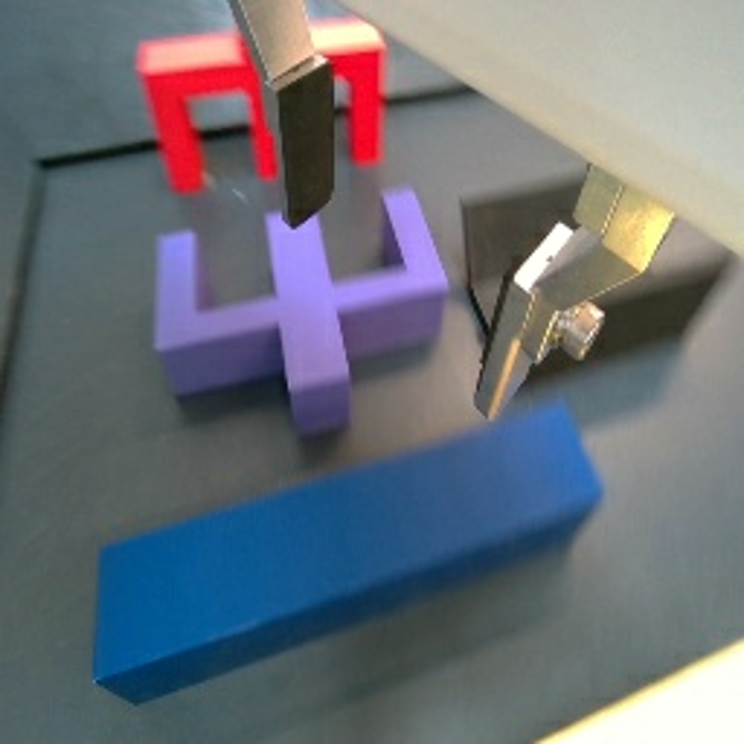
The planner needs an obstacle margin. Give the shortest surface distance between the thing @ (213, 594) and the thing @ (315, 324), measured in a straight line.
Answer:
4.0 cm
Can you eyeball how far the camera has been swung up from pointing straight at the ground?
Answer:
38°
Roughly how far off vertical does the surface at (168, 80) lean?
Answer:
2°
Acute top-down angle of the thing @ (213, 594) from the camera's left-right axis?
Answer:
16°
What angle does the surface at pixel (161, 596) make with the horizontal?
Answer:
1°
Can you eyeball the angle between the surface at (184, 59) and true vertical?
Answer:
88°
